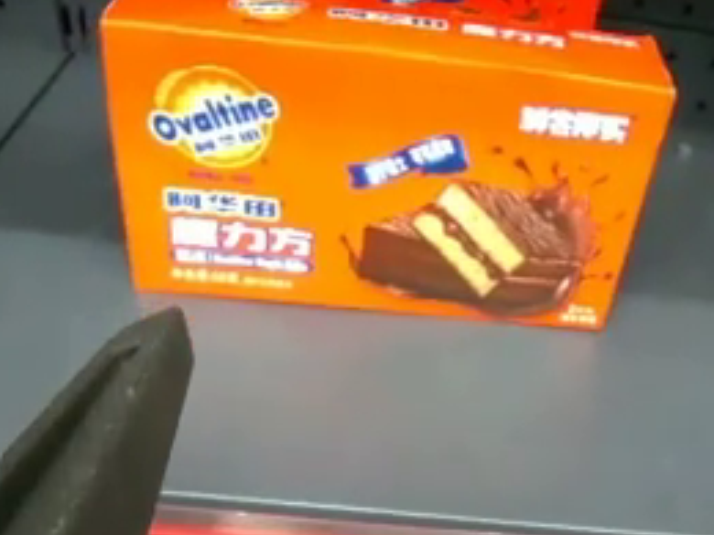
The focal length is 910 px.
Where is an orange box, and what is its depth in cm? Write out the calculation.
Pixel: (385, 160)
Edges: (111, 126), (644, 197)
Span in the image = sqrt((644 - 111)^2 + (197 - 126)^2) = 538 px
Physical span: about 17.4 cm
Distance from the camera = focal length * physical span / span in the image = 910 * 17.4 / 538 = 29.4 cm
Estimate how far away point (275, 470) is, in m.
0.274
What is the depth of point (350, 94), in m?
0.275
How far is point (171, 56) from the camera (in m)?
0.264
